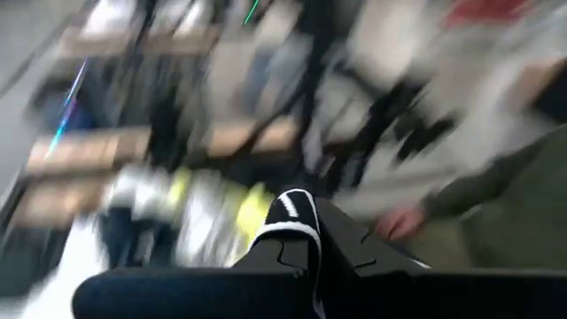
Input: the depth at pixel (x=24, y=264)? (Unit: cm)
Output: 51.1 centimetres from the camera.
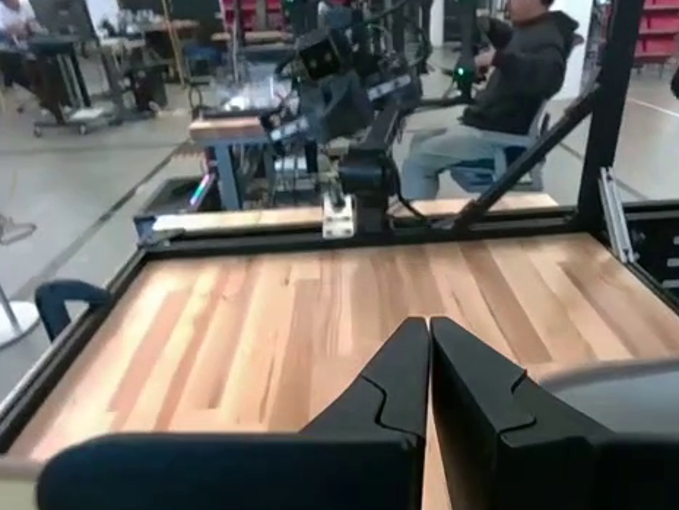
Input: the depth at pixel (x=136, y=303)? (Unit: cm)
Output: 69.2 centimetres from the camera.
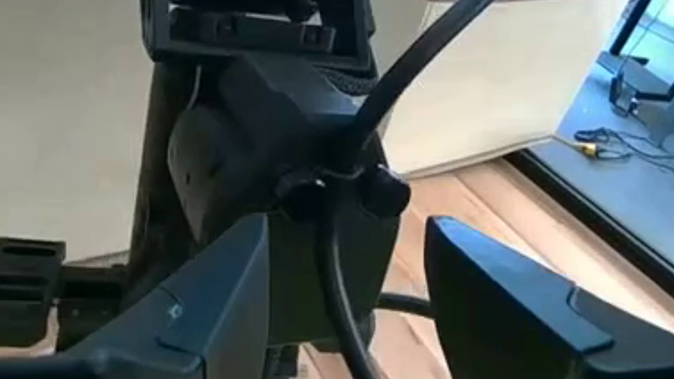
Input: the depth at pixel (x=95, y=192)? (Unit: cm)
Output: 35.3 centimetres from the camera.
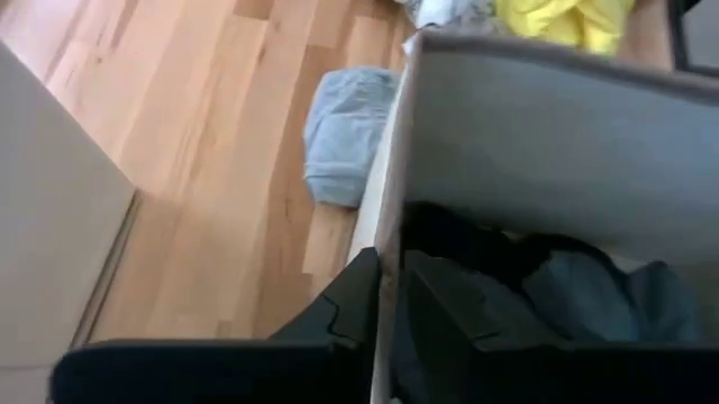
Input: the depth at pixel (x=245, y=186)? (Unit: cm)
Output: 32.5 centimetres from the camera.
